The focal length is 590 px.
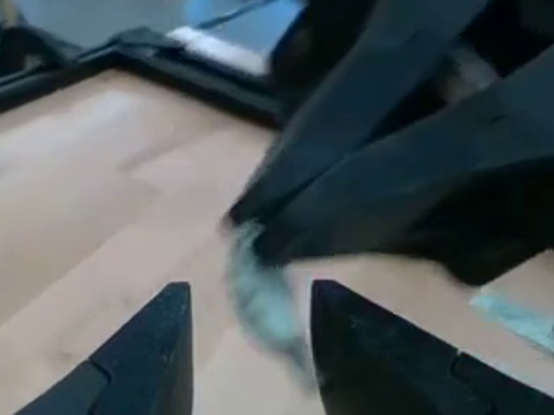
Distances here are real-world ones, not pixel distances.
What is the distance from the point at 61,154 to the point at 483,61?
358 millimetres

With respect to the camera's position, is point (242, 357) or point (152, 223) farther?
point (152, 223)

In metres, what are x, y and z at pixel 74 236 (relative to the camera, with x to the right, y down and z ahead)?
(-0.126, 0.018, 0.355)

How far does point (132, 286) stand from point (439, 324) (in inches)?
7.50

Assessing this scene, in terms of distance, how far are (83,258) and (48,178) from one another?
88mm

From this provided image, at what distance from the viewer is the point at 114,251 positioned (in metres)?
0.354

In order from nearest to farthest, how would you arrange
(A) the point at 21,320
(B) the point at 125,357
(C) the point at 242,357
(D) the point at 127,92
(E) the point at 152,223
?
(B) the point at 125,357 → (A) the point at 21,320 → (C) the point at 242,357 → (E) the point at 152,223 → (D) the point at 127,92

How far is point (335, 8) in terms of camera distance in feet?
0.438

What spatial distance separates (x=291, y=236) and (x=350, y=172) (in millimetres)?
14

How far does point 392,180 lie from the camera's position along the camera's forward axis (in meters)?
0.091

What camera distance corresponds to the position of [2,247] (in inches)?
12.90

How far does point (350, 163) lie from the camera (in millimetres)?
89

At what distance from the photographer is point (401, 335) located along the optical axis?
0.084 metres

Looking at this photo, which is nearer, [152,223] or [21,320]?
[21,320]

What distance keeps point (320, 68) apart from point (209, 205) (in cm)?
29.1

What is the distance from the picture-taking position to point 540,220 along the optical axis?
0.127 meters

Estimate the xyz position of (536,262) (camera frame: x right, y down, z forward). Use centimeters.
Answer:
(19.2, 4.1, 47.6)

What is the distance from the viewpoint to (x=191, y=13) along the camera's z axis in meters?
3.706

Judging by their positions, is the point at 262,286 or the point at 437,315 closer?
the point at 262,286

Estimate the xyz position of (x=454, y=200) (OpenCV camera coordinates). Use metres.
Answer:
(0.036, -0.002, 0.129)

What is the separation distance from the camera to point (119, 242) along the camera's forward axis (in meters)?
0.362

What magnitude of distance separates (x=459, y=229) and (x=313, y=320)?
0.045m

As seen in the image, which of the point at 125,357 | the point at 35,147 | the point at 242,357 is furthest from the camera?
the point at 35,147
